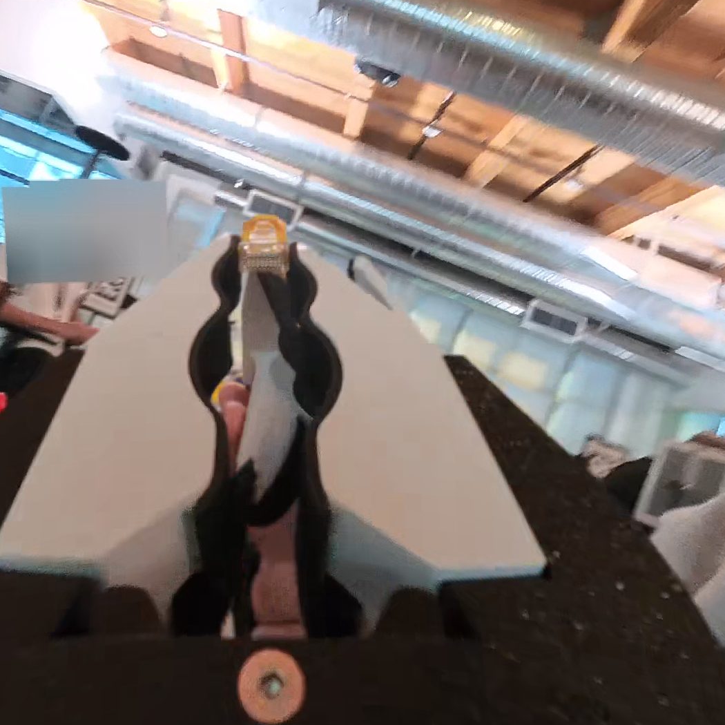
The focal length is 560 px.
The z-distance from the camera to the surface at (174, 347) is 0.092 metres.
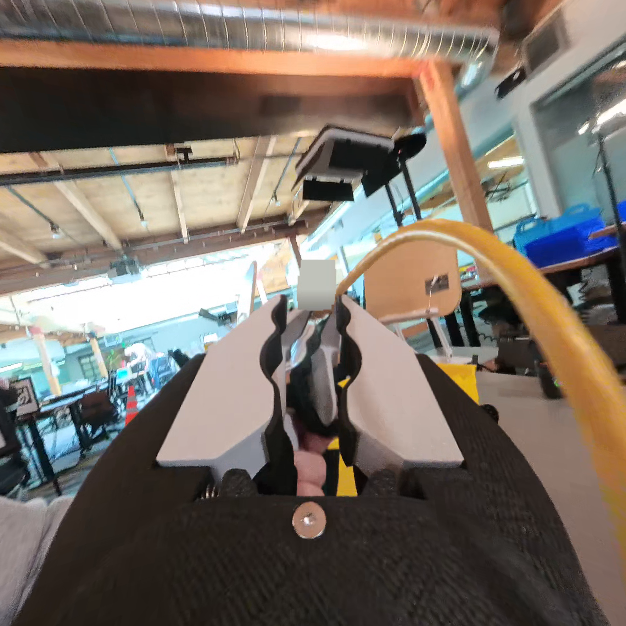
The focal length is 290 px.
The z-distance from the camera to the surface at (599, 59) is 2.820 metres.
